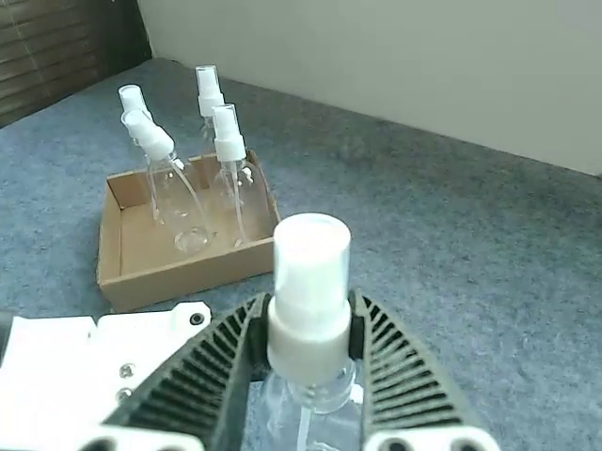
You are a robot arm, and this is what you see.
Let me check the distance from point (490, 98) to point (50, 385). Report lengths in cm. No need to be exact. Just the number.
48

How far apart, point to point, are point (545, 325) and point (172, 289) in cm? No need to be exact. Just the number.
30

Which is nearer to the camera, would you say: point (198, 56) or point (172, 289)?
point (172, 289)

Does point (118, 342) appear deeper in the image than point (135, 214)? (yes/no)
No

